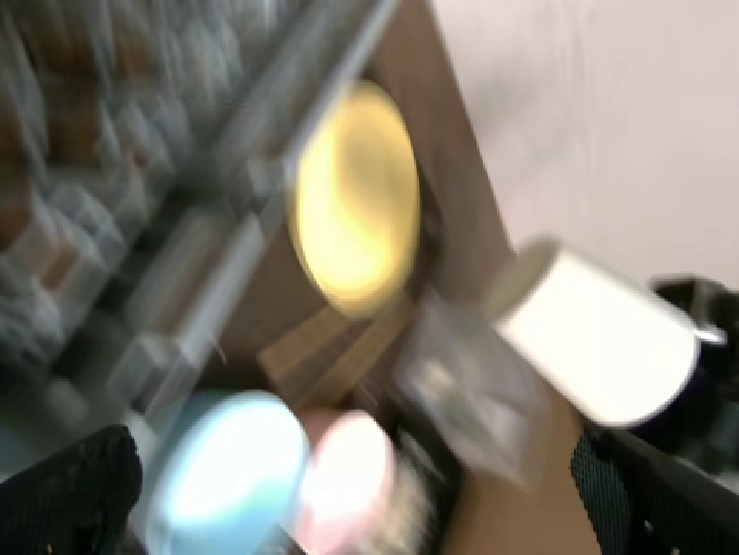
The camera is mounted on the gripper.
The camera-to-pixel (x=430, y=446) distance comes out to 65.4 centimetres.
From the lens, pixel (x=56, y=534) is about 7.1 centimetres away.
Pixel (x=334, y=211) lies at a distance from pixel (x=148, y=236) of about 20.7 centimetres.
